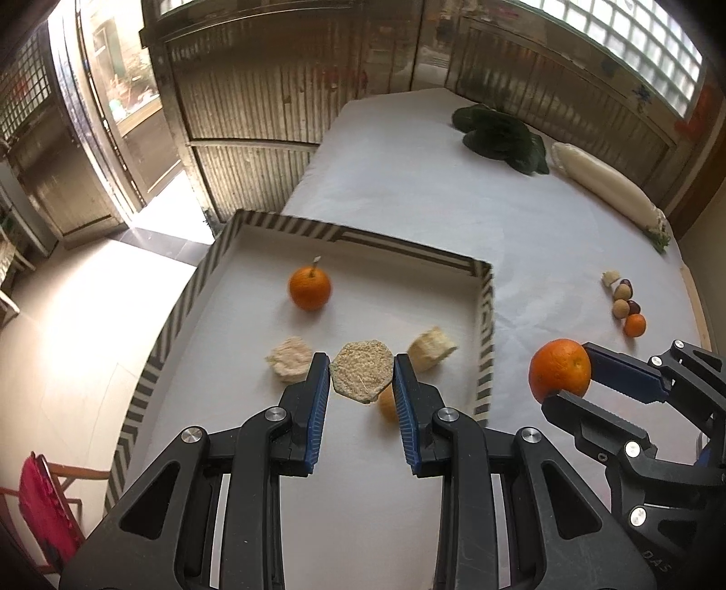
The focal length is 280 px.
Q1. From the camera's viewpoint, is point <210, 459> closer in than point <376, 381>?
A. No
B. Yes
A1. B

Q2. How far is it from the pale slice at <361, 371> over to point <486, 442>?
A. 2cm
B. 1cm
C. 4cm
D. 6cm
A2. D

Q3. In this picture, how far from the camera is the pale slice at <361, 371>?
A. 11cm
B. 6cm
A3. A

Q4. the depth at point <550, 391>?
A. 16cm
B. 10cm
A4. B

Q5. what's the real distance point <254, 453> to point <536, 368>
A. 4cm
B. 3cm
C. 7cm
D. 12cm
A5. D

